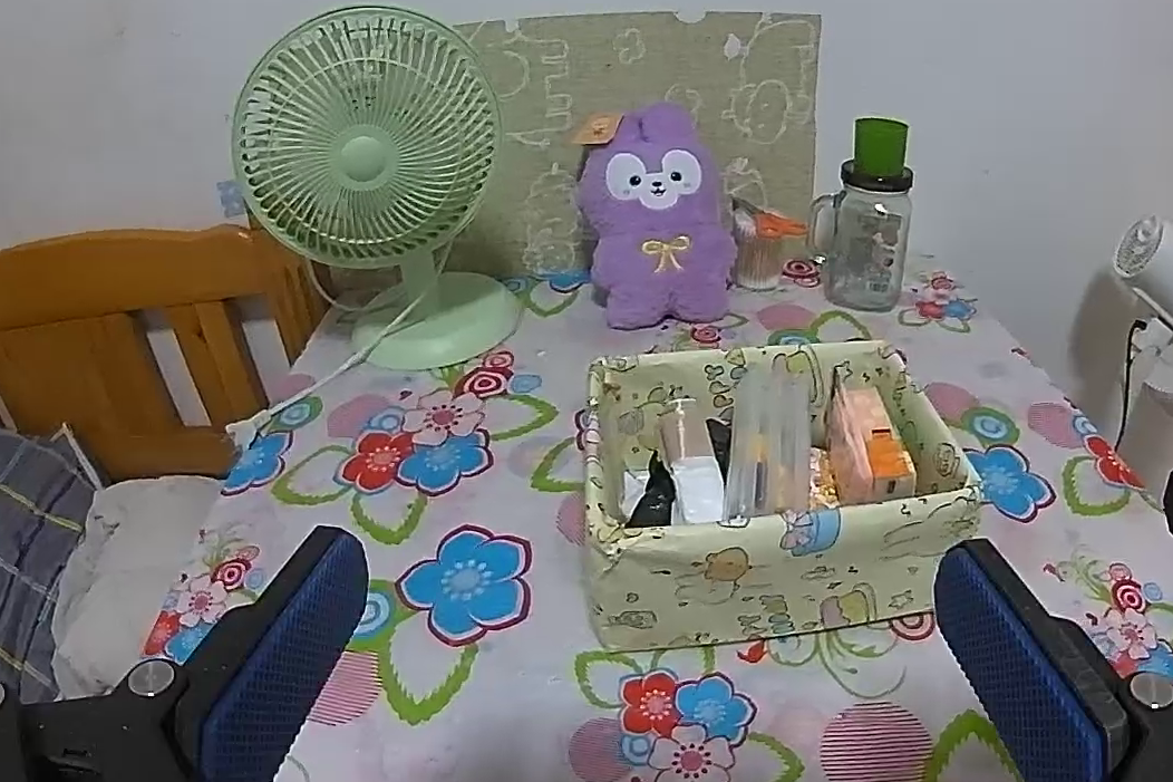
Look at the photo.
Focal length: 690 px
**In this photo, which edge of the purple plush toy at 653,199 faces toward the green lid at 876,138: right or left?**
Right

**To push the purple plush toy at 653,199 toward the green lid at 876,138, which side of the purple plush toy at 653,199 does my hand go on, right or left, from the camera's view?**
Left

